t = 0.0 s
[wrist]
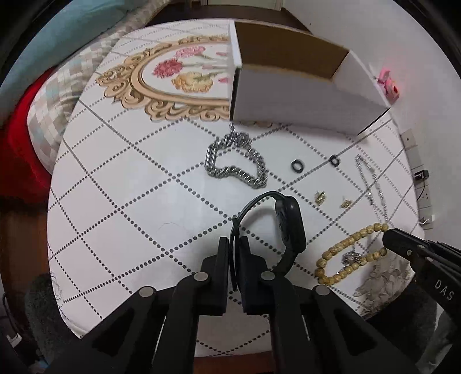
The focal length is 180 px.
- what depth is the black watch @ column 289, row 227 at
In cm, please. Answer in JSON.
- {"estimate_cm": 12.2}
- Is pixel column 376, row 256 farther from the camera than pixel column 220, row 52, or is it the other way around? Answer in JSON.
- {"estimate": "pixel column 220, row 52"}
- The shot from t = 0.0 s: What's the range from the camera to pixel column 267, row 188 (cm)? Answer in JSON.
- {"estimate_cm": 16.2}
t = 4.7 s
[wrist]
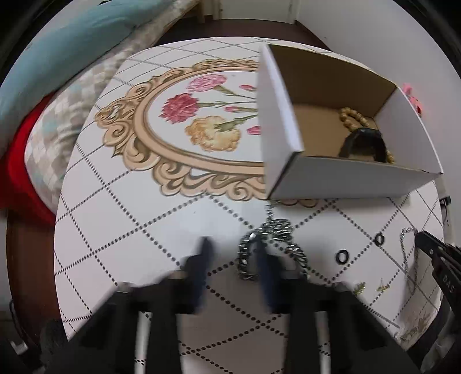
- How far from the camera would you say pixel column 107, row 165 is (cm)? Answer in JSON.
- {"estimate_cm": 15.2}
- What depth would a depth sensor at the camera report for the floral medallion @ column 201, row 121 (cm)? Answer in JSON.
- {"estimate_cm": 16.6}
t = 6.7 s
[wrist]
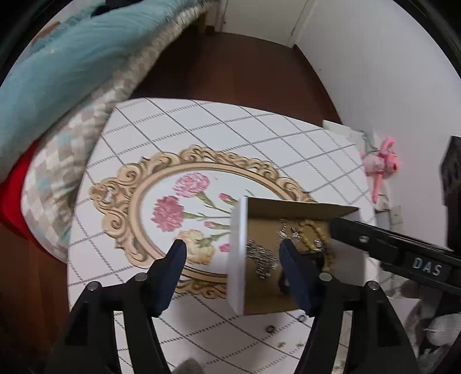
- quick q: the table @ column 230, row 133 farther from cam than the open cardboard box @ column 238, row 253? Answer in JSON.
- {"estimate": true}
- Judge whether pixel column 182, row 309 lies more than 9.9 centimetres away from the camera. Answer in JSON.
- {"estimate": true}
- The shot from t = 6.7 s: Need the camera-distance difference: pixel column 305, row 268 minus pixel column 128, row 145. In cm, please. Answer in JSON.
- {"estimate_cm": -16.6}
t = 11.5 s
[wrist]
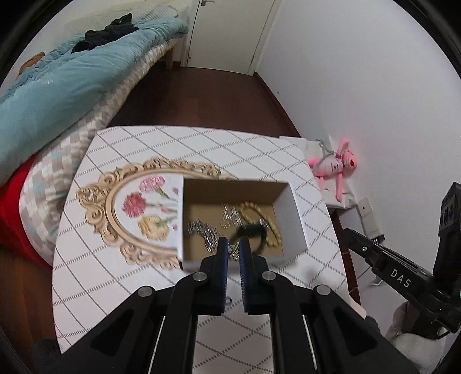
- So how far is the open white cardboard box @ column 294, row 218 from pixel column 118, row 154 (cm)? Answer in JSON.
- {"estimate_cm": 37.3}
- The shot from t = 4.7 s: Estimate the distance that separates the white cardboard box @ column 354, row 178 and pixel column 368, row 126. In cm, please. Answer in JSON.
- {"estimate_cm": 13.6}
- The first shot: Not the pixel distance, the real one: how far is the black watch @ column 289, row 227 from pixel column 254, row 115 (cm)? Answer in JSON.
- {"estimate_cm": 11.6}
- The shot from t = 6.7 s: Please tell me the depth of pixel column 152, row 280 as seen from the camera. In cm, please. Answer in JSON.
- {"estimate_cm": 7.5}
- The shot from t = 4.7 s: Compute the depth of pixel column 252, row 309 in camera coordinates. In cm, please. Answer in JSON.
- {"estimate_cm": 11.4}
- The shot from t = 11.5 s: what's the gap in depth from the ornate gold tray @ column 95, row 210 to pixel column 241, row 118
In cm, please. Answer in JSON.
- {"estimate_cm": 104.4}
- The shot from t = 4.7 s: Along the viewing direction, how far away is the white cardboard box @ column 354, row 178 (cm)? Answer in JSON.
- {"estimate_cm": 9.6}
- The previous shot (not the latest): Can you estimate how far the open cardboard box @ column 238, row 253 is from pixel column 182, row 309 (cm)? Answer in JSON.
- {"estimate_cm": 12.0}
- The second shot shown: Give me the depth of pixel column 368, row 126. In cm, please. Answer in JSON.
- {"estimate_cm": 16.2}
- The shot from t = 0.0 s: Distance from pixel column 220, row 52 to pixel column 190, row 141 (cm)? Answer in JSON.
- {"estimate_cm": 17.5}
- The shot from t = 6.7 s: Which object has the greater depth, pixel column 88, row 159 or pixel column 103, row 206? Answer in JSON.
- {"estimate": "pixel column 88, row 159"}
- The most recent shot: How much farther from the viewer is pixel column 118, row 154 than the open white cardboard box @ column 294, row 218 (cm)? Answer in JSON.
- {"estimate_cm": 4.7}
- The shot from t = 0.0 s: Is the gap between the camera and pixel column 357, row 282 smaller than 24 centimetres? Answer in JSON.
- {"estimate": true}
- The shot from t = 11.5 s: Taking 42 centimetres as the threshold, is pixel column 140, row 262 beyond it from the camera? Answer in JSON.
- {"estimate": false}
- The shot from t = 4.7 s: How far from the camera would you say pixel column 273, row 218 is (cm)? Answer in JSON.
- {"estimate_cm": 13.6}
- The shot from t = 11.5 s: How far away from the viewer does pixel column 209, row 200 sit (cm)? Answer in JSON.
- {"estimate_cm": 30.4}
